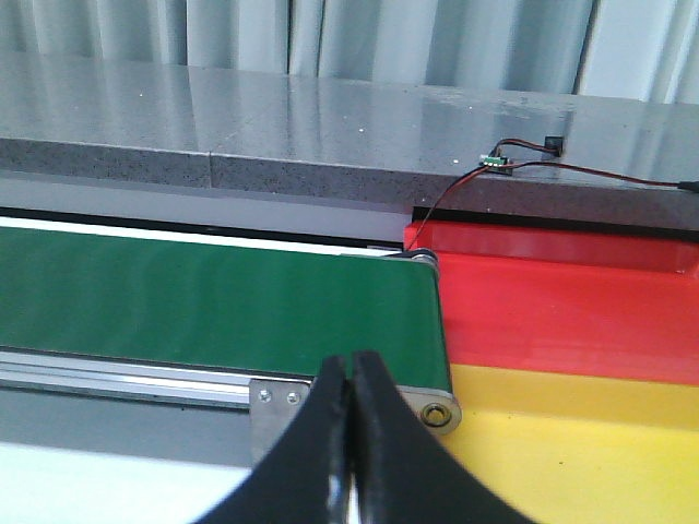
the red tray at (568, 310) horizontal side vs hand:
right
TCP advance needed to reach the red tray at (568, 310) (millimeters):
352
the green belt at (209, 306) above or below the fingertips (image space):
above
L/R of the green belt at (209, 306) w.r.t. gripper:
left
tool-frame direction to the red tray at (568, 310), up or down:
down
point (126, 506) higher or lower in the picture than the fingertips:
lower
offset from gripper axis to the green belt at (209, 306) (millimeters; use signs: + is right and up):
(-94, -87)
